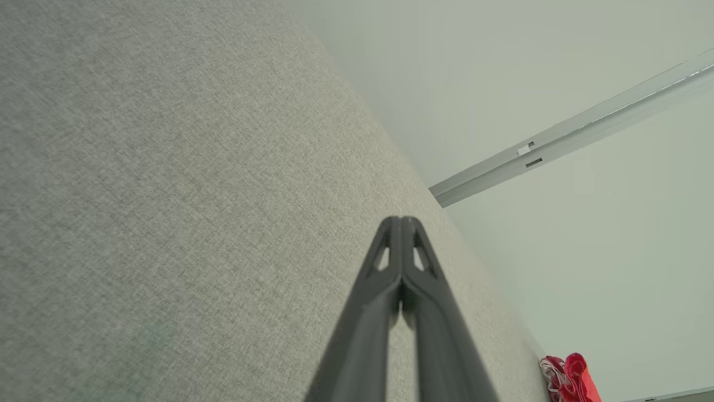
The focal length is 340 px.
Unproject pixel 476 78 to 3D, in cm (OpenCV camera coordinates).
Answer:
(23.2, -23.8, 64.1)

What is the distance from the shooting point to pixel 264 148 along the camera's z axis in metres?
0.231

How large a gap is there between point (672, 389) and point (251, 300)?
1.480 m

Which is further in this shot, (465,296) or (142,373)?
(465,296)

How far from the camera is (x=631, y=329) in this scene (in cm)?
89.9

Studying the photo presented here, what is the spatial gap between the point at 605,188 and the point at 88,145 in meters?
0.862

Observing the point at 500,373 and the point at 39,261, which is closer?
the point at 39,261

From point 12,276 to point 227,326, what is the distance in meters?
0.081

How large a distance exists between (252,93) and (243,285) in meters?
0.139

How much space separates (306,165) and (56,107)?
0.142m

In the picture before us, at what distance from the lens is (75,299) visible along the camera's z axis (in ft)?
0.422

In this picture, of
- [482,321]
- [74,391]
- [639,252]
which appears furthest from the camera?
[639,252]

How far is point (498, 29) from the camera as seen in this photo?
587 millimetres

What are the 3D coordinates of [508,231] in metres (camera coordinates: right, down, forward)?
(0.381, 0.075, 0.818)

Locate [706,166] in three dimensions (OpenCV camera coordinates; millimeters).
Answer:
(722, -73, 617)

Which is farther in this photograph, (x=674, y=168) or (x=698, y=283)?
(x=698, y=283)

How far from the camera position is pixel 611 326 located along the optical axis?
909 millimetres

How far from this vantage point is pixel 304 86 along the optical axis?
0.305 m

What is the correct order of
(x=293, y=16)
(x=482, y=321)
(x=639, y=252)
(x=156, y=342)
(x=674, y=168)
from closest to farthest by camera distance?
1. (x=156, y=342)
2. (x=293, y=16)
3. (x=482, y=321)
4. (x=674, y=168)
5. (x=639, y=252)

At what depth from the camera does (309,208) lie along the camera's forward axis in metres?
0.240

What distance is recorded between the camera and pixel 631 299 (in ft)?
2.763

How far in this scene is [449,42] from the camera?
619mm

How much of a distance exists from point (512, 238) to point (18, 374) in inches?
34.56
